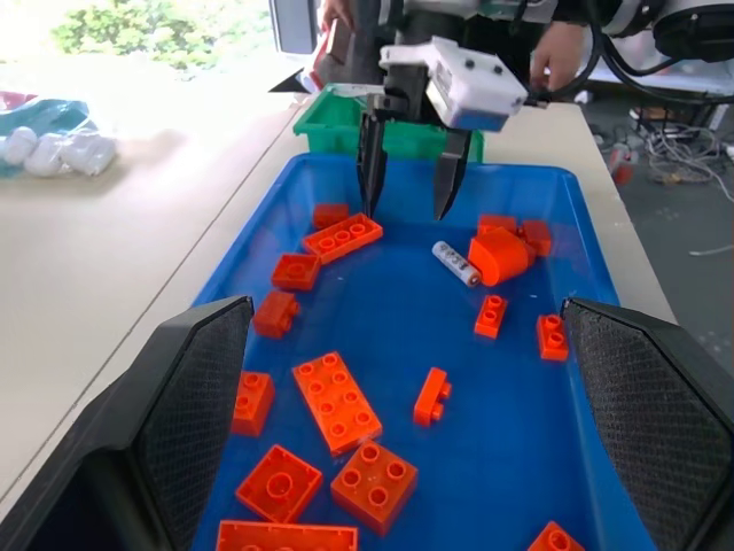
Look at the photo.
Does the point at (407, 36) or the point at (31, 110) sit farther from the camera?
The point at (31, 110)
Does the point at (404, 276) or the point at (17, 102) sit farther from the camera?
The point at (17, 102)
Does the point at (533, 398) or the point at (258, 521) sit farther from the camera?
The point at (533, 398)
